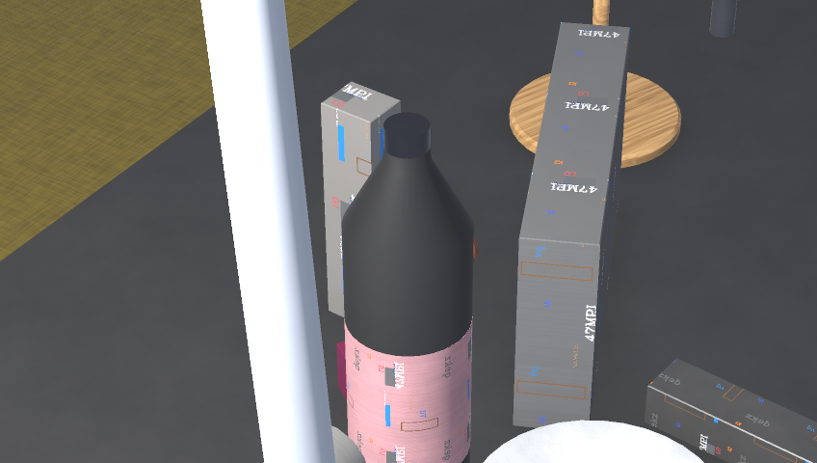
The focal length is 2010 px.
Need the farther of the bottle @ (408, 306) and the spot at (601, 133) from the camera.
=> the spot at (601, 133)
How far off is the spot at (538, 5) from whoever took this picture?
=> roughly 2.03 metres
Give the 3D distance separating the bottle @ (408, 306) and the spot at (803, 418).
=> roughly 0.34 metres
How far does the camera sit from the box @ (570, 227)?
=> roughly 1.42 metres
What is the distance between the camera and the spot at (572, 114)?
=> roughly 1.54 metres
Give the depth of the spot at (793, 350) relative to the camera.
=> roughly 1.59 metres
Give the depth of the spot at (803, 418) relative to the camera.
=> roughly 1.47 metres
